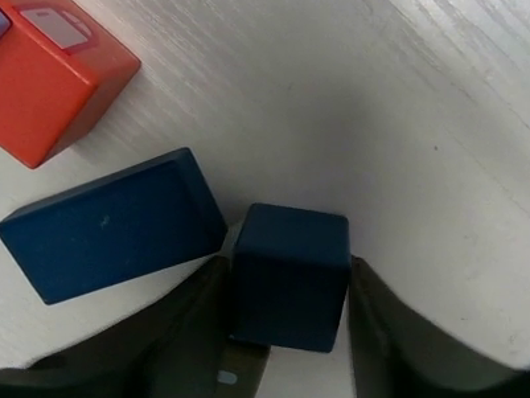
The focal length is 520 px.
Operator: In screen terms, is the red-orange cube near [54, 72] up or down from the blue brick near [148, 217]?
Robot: up
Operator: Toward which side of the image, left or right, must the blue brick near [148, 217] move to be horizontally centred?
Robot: right
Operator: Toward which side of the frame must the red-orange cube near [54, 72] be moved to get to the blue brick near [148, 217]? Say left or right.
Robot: right
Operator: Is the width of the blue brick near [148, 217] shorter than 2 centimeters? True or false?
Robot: false
